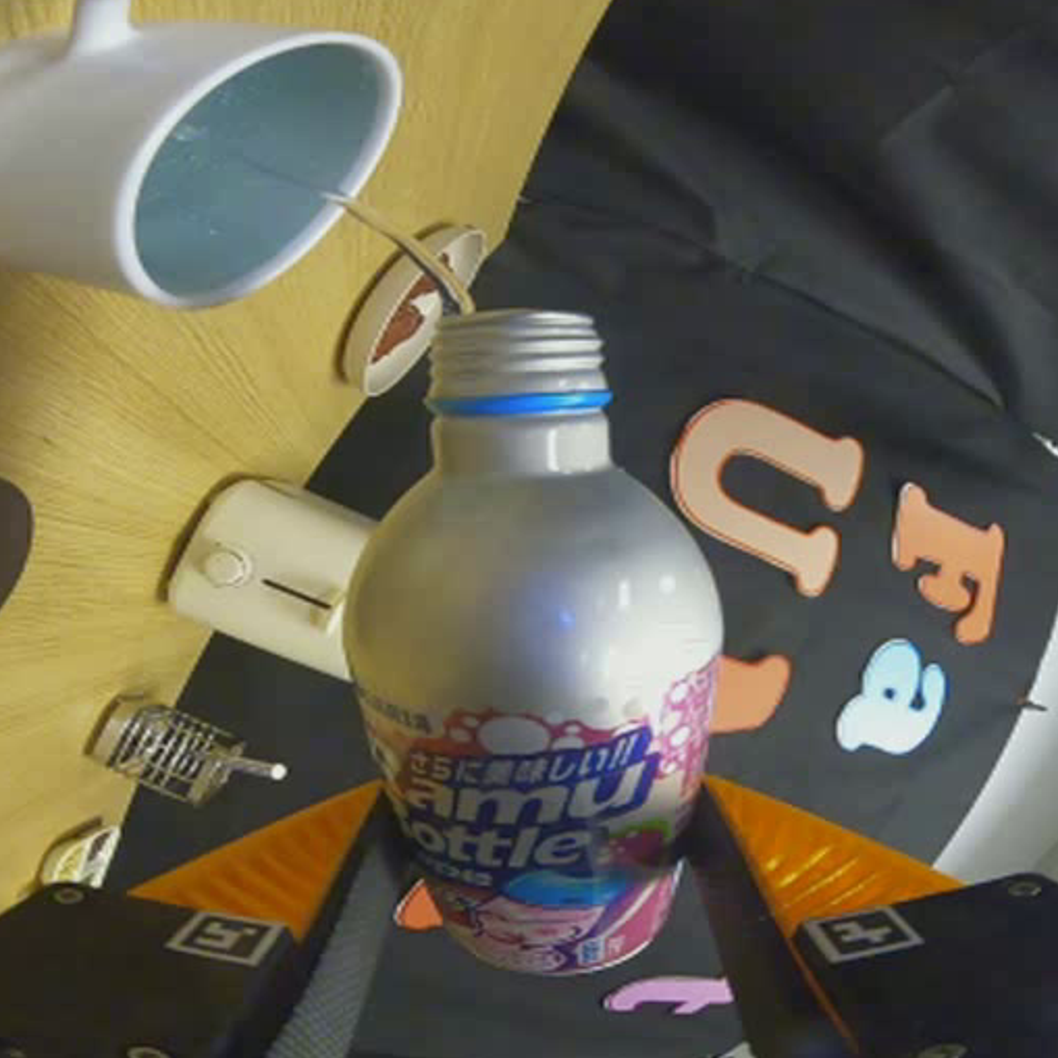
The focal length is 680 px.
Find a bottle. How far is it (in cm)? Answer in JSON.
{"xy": [533, 607], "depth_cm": 9.3}
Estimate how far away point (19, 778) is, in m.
0.313
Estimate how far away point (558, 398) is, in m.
0.097
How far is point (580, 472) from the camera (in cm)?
10.3
